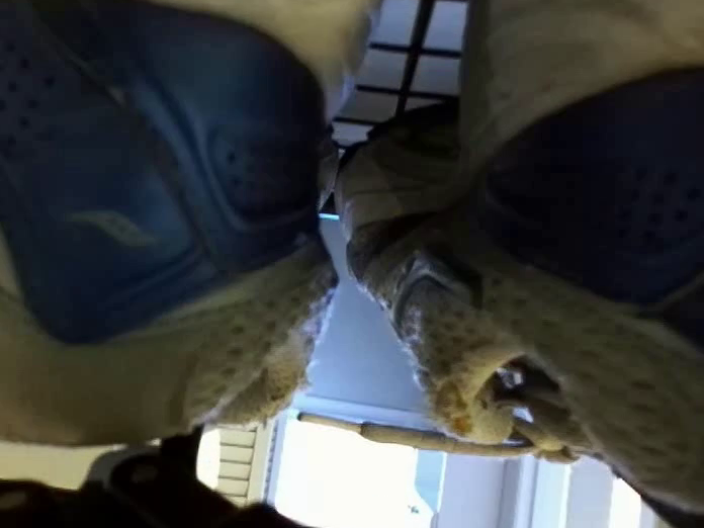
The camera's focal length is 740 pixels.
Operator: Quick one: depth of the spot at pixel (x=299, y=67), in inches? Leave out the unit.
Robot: 4.5
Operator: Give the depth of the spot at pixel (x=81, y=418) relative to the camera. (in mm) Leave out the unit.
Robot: 107
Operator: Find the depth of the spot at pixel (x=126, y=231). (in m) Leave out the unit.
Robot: 0.102
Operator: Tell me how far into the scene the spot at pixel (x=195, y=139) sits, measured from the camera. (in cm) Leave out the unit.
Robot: 10.3
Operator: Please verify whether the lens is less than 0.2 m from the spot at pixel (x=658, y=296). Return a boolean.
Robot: True
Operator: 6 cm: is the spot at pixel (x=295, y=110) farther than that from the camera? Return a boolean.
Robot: True
